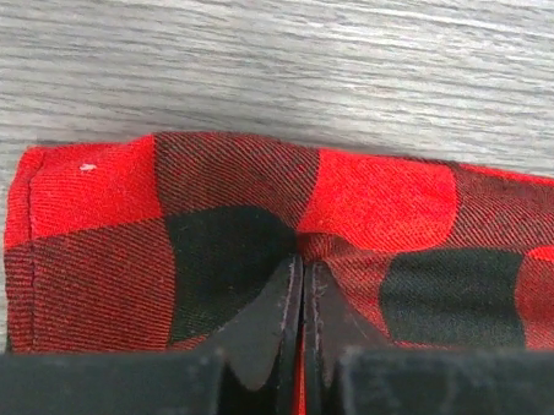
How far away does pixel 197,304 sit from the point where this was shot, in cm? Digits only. 13.7
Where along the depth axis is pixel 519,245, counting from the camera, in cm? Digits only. 15.0
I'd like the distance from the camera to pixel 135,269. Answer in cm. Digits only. 13.0
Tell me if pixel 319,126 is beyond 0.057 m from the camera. Yes
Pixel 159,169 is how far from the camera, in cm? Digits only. 12.8
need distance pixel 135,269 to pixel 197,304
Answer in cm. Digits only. 1.8
